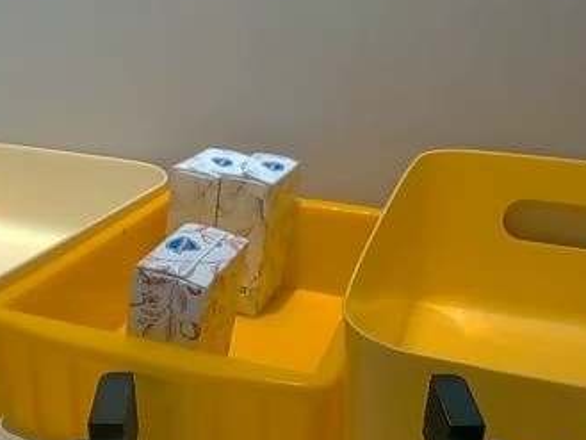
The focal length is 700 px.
Question: Which sits in front relative to the camera, the point at (177, 214) or the point at (8, 430)?
Answer: The point at (8, 430)

Question: What distance separates the point at (538, 43) from the camera? I need it in metres.
Answer: Around 0.460 m

Question: Distance from camera: which is greater, the point at (43, 369) or the point at (24, 250)?
Answer: The point at (24, 250)

Question: What's the distance between the point at (237, 330) and the point at (8, 430)? I need it in metres.
Answer: Around 0.166 m

Question: Please report the distance between the lens and the point at (237, 104). I need it in metres.
Answer: Around 0.532 m

Question: Tell me the distance between the camera and the point at (237, 330). I need it in metres.
Answer: Around 0.468 m

